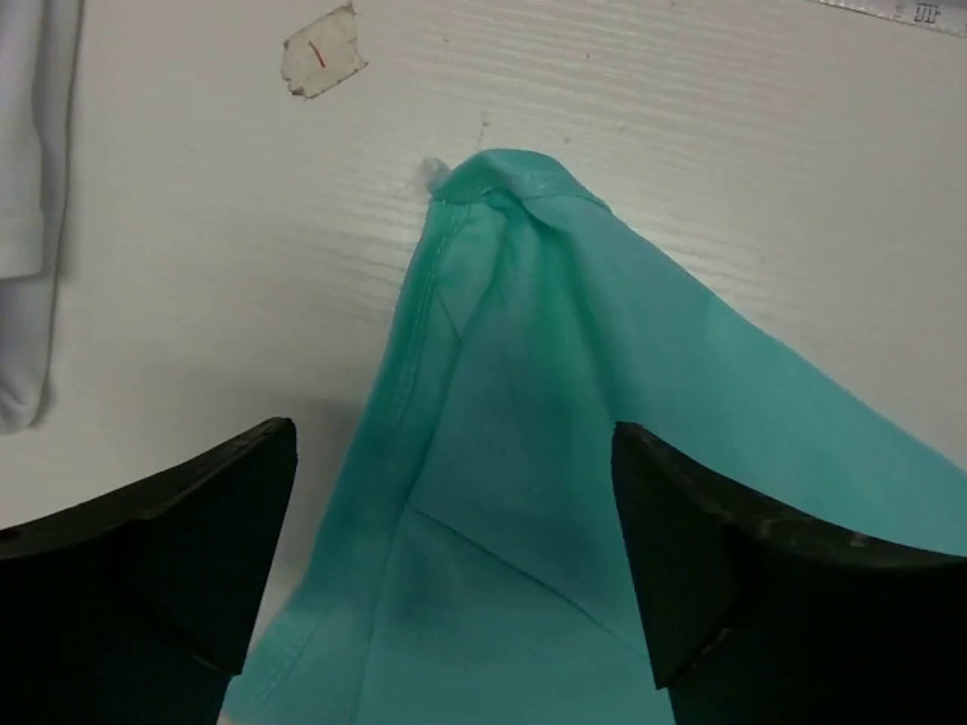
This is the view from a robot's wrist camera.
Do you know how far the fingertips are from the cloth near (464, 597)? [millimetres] Roughly 85 millimetres.
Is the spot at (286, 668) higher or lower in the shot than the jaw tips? Lower.
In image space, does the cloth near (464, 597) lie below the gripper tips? Yes.
